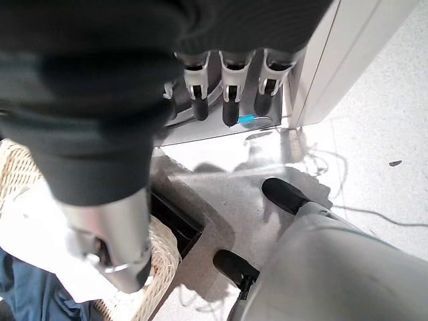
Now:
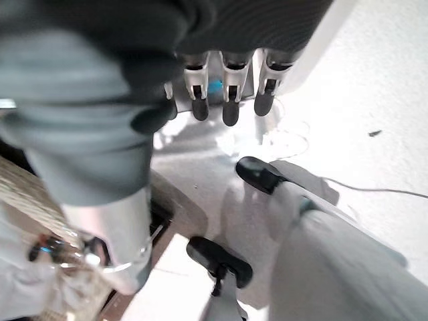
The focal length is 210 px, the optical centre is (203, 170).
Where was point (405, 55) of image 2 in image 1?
[423, 93]
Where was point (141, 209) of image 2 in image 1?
on the gripper
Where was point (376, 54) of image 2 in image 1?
[395, 92]
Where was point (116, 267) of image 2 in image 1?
on the gripper
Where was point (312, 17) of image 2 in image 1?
on the gripper
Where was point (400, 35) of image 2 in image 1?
[418, 76]
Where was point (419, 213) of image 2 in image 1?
out of view
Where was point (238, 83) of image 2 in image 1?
on the gripper
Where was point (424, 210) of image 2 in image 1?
out of view
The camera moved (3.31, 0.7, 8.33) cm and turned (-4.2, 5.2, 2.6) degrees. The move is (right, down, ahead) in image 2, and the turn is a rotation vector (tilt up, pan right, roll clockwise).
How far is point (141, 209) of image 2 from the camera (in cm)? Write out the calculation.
In image 1: it moves with the camera, so can't triangulate
Depth by eye: about 8.6 cm
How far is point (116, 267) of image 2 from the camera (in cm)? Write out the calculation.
In image 1: it moves with the camera, so can't triangulate
Depth by eye: about 9.4 cm
